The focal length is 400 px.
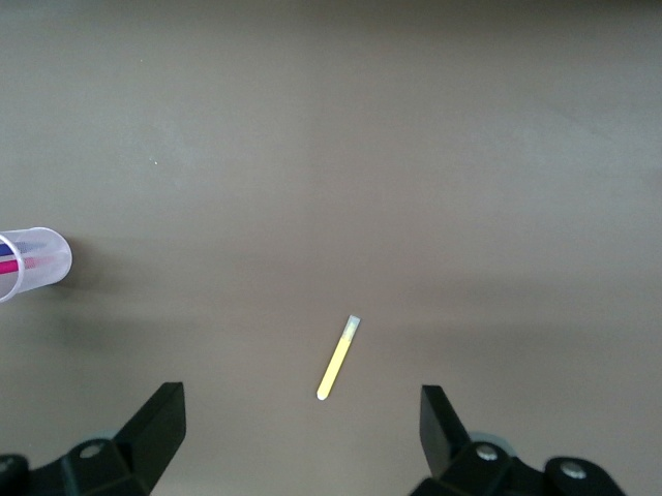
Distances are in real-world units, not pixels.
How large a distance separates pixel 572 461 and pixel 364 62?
20.83 inches

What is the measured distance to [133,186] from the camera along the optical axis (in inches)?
21.75

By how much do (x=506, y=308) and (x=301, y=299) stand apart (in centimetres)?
29.1

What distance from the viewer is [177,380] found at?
1.911 feet

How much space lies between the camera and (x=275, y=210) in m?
0.555

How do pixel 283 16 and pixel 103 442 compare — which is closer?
pixel 103 442

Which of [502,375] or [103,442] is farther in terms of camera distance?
[502,375]

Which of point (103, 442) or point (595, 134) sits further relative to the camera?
point (595, 134)

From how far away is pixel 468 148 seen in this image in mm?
543

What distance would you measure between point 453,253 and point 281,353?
0.282 meters

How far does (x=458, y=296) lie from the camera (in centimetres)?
56.5

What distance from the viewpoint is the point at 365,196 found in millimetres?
552

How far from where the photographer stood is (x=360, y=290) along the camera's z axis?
1.855ft

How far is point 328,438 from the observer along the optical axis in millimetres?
590

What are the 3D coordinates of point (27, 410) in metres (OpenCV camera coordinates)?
(-0.455, 0.240, 0.590)

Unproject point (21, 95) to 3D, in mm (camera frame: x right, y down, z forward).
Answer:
(-426, -210, 541)

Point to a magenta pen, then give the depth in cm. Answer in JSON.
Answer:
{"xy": [19, 267], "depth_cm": 46.8}

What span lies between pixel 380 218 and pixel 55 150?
0.459 metres
